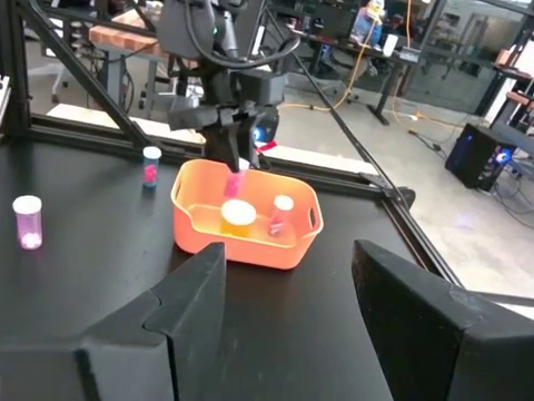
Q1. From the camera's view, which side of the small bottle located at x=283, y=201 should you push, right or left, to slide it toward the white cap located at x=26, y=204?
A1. Right

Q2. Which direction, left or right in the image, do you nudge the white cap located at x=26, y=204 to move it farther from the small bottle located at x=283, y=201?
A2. Left

